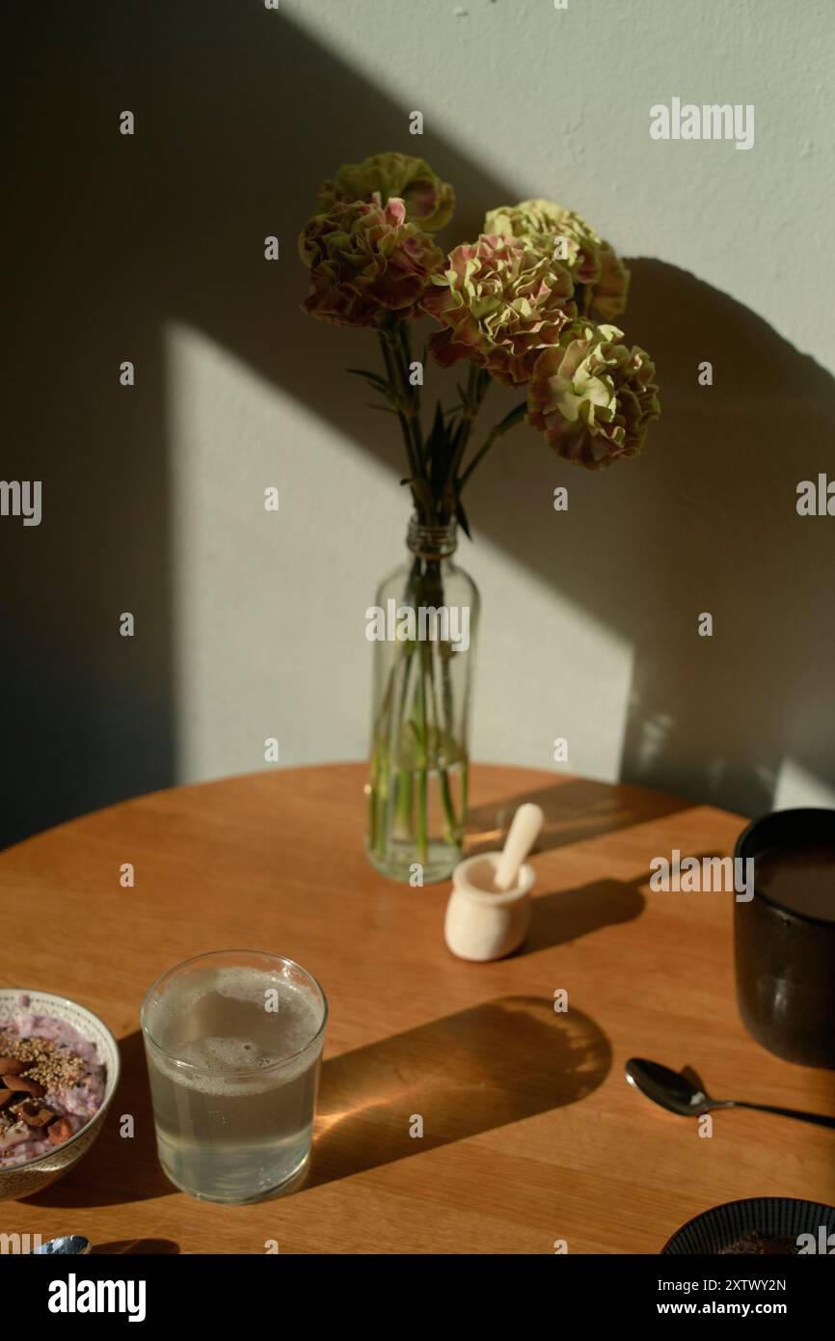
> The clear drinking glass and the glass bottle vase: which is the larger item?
The glass bottle vase
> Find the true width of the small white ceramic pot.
~4.2 centimeters
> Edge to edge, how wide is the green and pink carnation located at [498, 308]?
~7.2 centimeters
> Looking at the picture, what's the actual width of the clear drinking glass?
~7.4 centimeters
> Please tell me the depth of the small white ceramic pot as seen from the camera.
~98.8 centimeters
